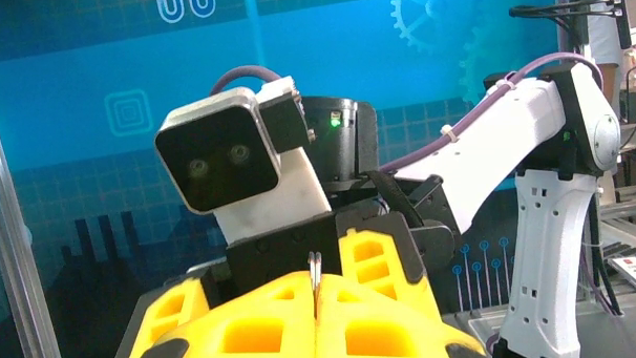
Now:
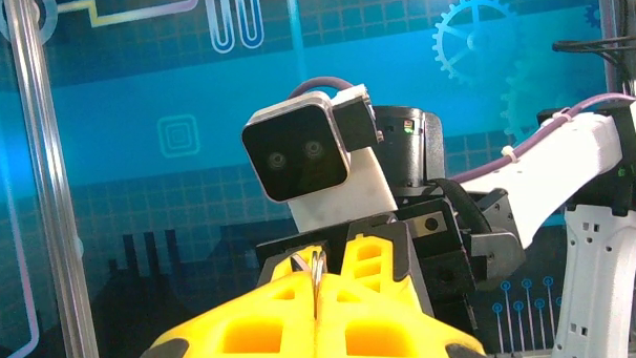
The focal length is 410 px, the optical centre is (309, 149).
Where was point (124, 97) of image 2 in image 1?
[65, 72]
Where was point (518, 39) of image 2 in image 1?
[476, 4]
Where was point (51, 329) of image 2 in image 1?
[2, 323]
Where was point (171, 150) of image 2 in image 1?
[122, 129]
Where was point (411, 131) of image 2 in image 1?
moved
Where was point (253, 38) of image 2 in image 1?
[204, 6]
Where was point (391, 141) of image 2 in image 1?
moved
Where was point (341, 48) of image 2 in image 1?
[298, 16]
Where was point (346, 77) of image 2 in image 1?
[304, 46]
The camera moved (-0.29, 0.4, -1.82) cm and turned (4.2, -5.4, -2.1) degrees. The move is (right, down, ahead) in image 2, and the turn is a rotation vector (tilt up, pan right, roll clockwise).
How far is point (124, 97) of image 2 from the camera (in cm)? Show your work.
Match in image 1: (65, 72)
Lens distortion: small
Without the rotation = (65, 72) rotated by (-4.2, 5.4, 2.1) degrees = (119, 98)
Disparity in x = 119 - 124 = -5 px, too small to triangulate
Depth ~ 75.8 cm
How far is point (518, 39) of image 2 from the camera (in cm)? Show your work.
Match in image 1: (476, 4)
Lens distortion: small
Without the rotation = (476, 4) rotated by (-4.2, 5.4, 2.1) degrees = (523, 38)
Disparity in x = 523 - 518 = 5 px, too small to triangulate
Depth ~ 69.1 cm
